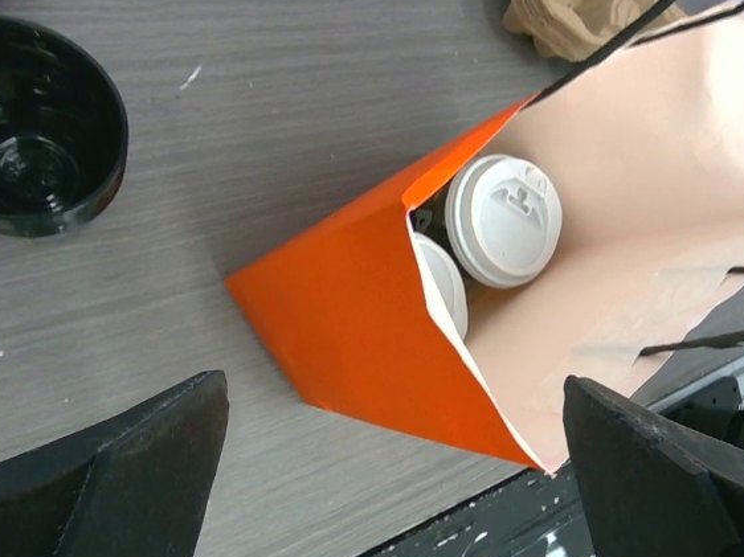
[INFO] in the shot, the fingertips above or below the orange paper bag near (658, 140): Below
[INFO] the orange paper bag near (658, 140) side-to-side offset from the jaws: Right: 15 centimeters
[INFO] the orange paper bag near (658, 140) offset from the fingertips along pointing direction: 20 centimeters
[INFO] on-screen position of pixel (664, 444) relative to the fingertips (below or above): Below
